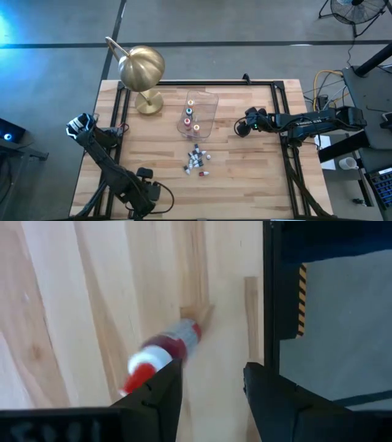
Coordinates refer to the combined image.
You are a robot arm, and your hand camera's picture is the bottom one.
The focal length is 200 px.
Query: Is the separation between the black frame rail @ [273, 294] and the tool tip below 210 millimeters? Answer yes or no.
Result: yes
